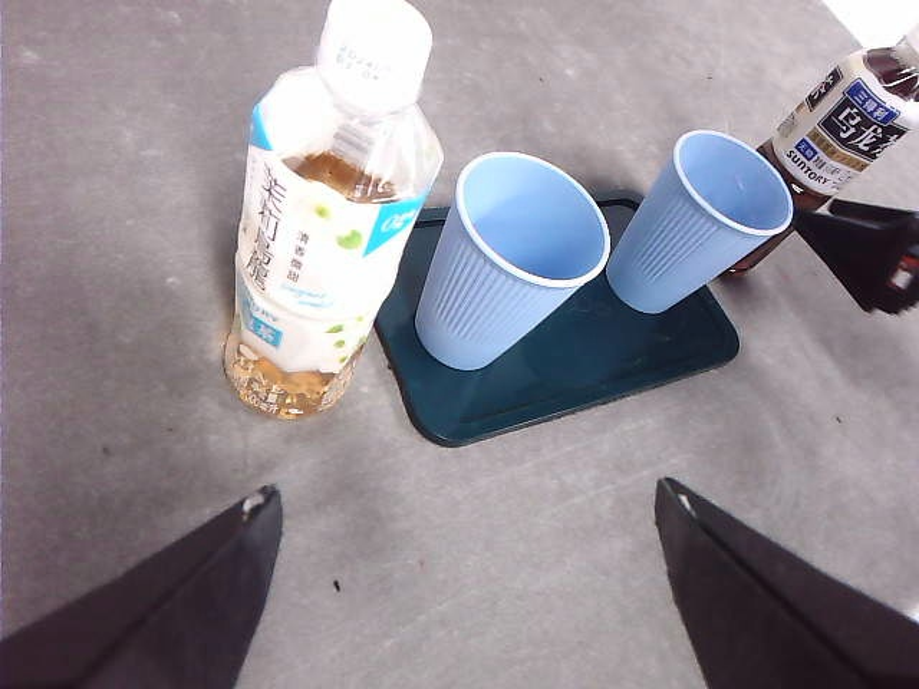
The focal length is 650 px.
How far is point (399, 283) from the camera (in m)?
0.397
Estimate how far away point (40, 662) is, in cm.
7.0
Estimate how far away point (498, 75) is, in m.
0.547
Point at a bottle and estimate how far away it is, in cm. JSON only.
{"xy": [346, 157], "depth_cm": 20.3}
